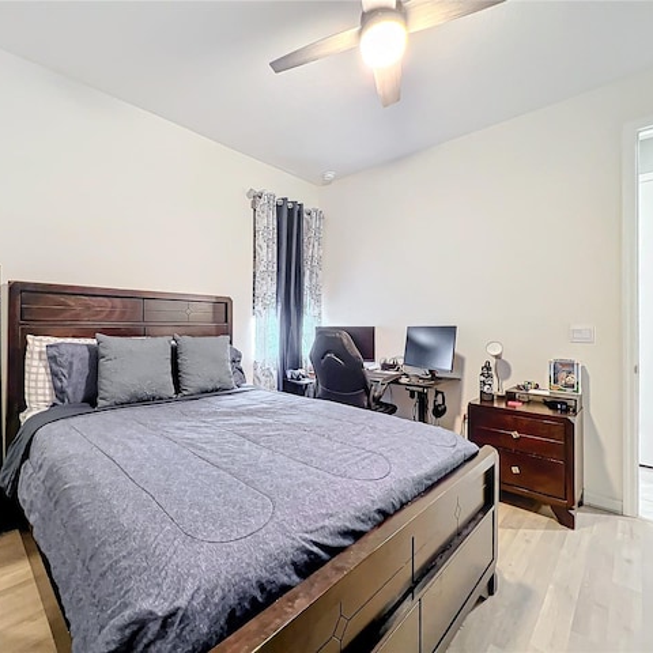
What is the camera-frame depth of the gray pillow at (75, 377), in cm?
218.6
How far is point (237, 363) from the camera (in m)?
2.934
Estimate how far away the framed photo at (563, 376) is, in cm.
258.6
